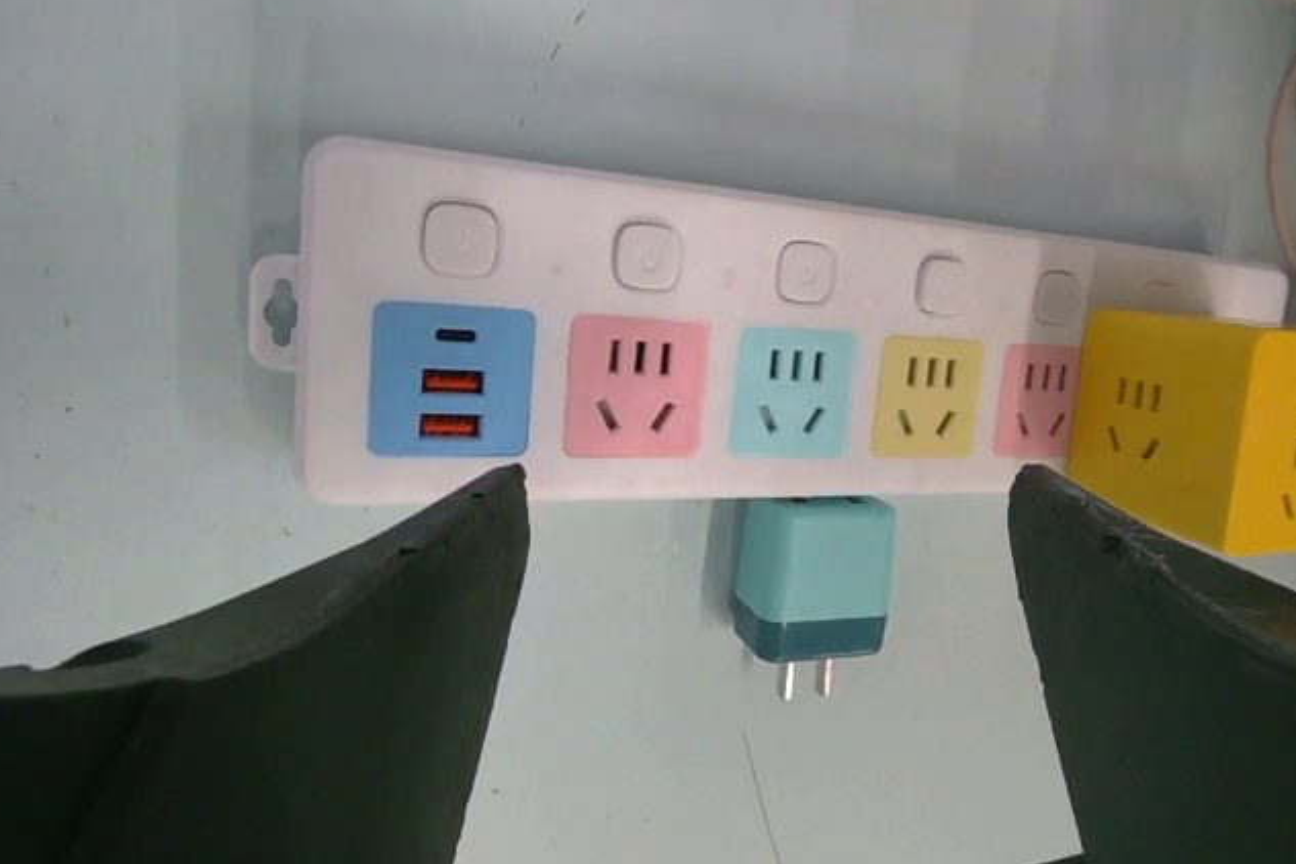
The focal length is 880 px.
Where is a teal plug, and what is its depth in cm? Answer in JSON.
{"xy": [813, 578], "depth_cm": 24.3}
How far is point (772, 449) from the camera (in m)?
0.23
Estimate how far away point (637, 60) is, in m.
0.23
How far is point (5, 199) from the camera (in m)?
0.18
